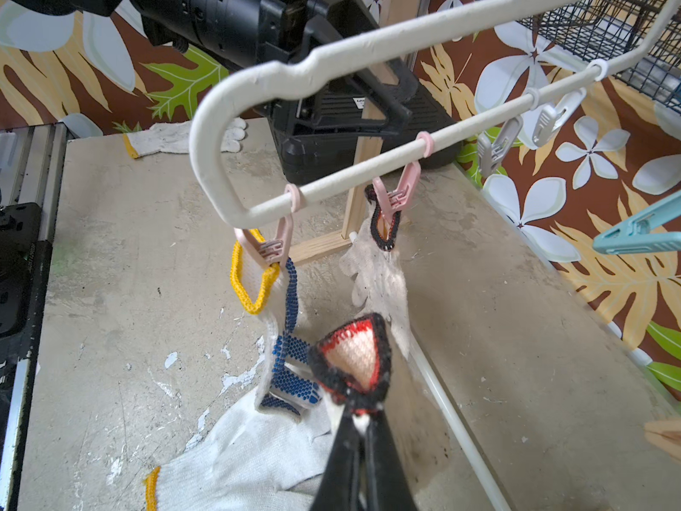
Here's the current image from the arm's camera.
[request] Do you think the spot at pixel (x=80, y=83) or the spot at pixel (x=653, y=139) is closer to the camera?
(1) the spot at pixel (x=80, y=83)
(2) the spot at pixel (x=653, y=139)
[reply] (2) the spot at pixel (x=653, y=139)
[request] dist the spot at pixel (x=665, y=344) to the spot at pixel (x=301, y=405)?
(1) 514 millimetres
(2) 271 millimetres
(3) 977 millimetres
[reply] (1) 514 millimetres
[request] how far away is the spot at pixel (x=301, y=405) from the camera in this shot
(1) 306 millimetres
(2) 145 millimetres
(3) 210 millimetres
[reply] (1) 306 millimetres
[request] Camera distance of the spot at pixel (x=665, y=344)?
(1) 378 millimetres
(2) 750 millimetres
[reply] (1) 378 millimetres
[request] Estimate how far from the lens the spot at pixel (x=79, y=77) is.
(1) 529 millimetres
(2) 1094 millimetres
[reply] (1) 529 millimetres
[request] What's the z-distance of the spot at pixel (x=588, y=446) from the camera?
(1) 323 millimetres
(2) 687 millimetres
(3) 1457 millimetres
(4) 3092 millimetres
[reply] (1) 323 millimetres
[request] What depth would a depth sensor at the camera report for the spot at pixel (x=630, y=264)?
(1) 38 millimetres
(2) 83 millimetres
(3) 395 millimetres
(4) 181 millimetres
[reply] (3) 395 millimetres
